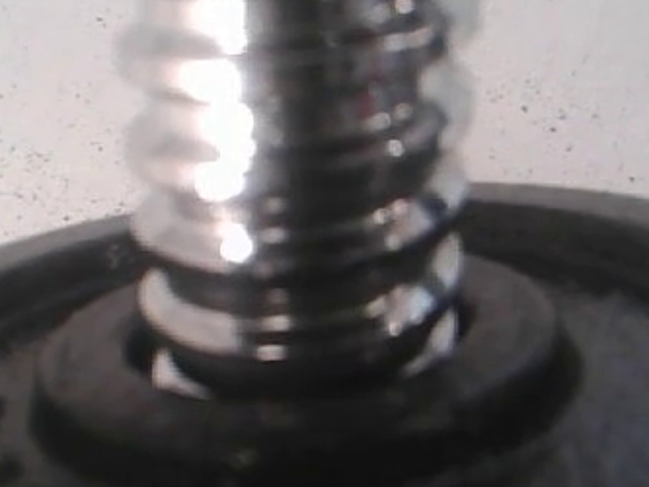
How far apart, point to point, are the surface at (499, 36) and the surface at (533, 152) in millimetres?
Answer: 26 mm
Checking: how far is the surface at (88, 154) from my camera right now in millimetres?
Answer: 210 mm
How far off is the surface at (568, 59) from the surface at (22, 168) in millimetres?
Answer: 121 mm
Estimate the distance between the camera and the surface at (499, 36). I need it in millimetres.
Answer: 209 mm
Find the distance between the surface at (568, 59) and the camera. I need it in millimetres.
Answer: 208 mm
How far away from the viewer does the surface at (533, 152) sit in millimetres?
Answer: 207 mm
Estimate depth: the surface at (16, 63). I need it in millimetres.
Answer: 212 mm
